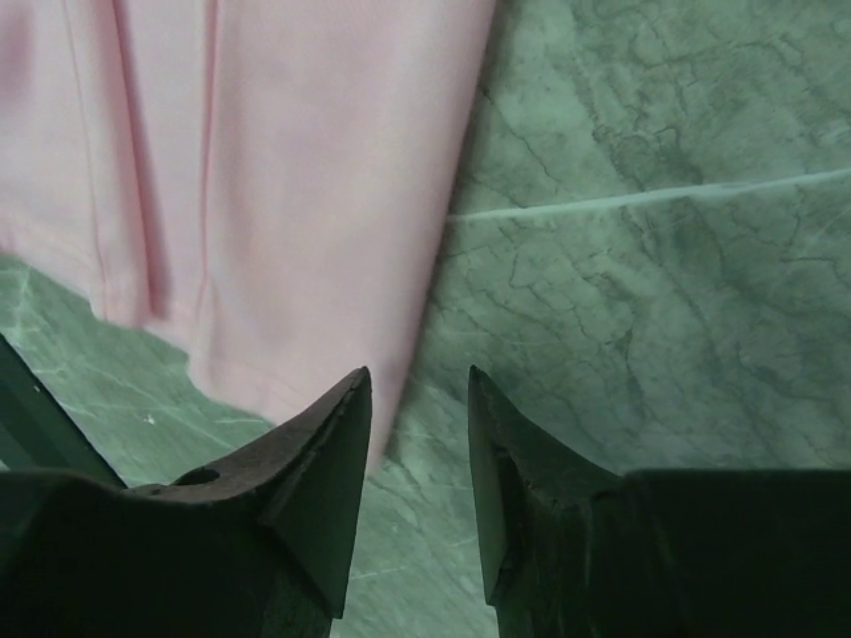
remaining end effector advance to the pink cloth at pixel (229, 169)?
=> Roughly 53 millimeters ahead of the tips.
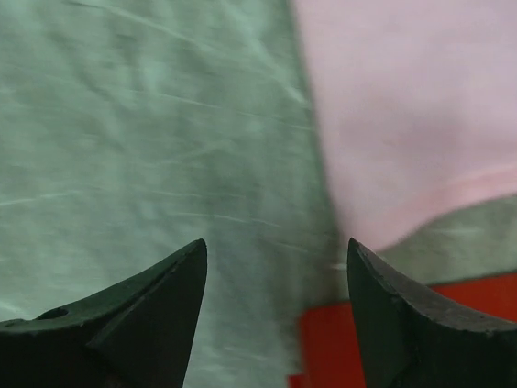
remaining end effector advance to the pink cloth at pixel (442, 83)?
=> Roughly 49 millimeters ahead of the tips.
